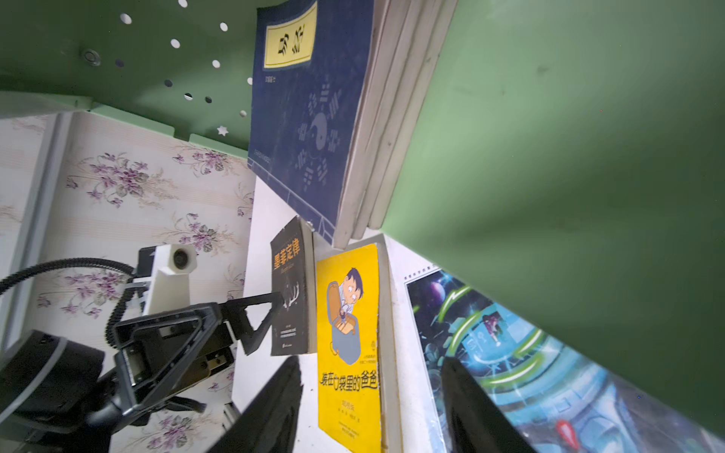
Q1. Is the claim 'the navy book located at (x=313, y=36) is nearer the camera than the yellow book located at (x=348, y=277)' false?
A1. no

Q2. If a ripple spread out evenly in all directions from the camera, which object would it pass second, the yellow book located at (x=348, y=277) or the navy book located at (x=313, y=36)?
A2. the yellow book

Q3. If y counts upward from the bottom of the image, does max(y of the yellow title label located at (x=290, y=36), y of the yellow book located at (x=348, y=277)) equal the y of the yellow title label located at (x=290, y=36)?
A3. yes

